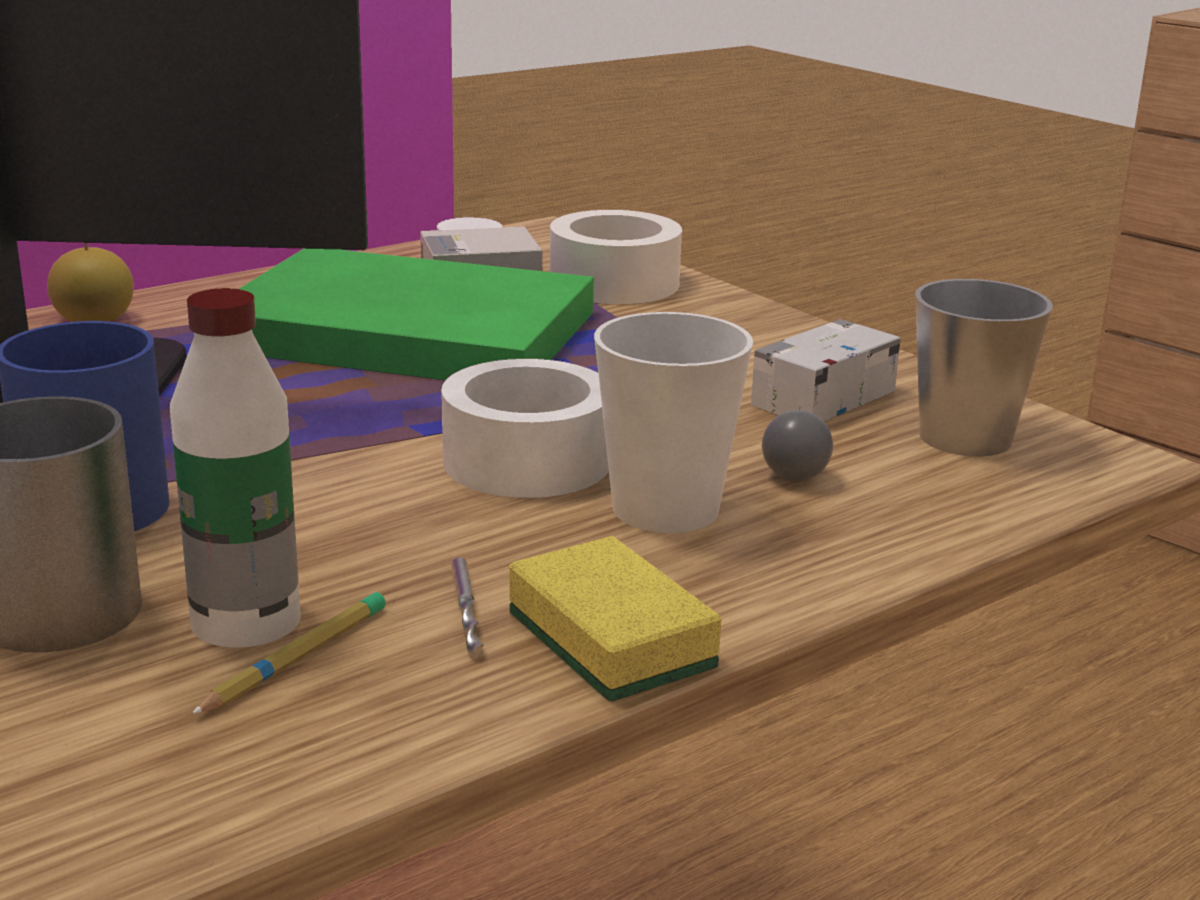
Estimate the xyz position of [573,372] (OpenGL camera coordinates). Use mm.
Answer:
(-16, 48, -962)

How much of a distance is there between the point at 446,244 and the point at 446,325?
0.691ft

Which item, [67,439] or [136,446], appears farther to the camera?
[136,446]

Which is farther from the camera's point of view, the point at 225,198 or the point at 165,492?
the point at 225,198

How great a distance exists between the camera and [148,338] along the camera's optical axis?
0.852m

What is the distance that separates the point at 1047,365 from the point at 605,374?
2.687 metres

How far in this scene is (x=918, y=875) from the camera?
178.7 centimetres

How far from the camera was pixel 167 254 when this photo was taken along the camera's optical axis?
4.782 ft

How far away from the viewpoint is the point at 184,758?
663 mm

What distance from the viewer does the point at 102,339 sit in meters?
0.877

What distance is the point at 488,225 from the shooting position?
4.467 feet

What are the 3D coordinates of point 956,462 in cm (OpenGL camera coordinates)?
(22.3, -0.8, -96.8)

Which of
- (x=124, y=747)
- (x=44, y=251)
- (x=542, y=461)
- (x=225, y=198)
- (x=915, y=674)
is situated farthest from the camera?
(x=915, y=674)

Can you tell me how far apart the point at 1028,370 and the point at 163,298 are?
66.9 cm

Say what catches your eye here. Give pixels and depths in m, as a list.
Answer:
- box (825,370): 1.005 m
- pencil (291,653): 0.729 m

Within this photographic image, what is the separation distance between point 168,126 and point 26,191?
10.3cm

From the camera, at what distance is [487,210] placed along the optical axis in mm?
4397

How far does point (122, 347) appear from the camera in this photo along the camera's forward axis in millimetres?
877
